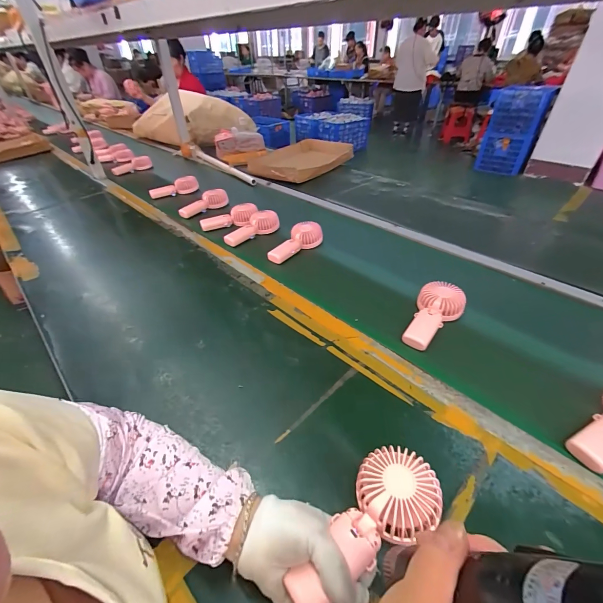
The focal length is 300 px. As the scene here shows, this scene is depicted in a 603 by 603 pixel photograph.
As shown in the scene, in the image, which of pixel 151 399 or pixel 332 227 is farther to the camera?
pixel 332 227

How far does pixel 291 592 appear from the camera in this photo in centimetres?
27.0

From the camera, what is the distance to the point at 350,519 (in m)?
0.304

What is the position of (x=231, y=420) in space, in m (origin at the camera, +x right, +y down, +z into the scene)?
(-0.105, 0.179, 0.449)

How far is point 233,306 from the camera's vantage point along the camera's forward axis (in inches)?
25.54

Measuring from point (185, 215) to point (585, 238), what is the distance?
48.30 inches

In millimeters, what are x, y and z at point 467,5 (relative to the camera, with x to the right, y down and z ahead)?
(309, -552, 556)

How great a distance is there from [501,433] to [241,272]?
0.593 m

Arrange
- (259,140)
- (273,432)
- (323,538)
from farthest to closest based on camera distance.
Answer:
(259,140) → (273,432) → (323,538)

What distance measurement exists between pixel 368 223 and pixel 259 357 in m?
0.614

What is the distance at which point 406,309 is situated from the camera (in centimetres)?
62.8

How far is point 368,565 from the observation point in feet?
0.927

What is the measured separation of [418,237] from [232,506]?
796 millimetres

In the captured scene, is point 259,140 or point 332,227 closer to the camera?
point 332,227

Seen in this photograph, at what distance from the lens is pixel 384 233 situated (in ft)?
2.957

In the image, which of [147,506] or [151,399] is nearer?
[147,506]

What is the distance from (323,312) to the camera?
2.056 ft

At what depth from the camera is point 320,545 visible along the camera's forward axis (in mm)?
271

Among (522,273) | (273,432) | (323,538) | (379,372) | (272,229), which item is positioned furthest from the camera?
(272,229)

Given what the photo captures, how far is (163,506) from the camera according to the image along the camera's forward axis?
1.029ft

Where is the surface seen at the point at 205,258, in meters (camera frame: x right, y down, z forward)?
(-0.254, -0.113, 0.789)

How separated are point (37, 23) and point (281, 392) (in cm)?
143.3

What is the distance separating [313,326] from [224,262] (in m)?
0.328
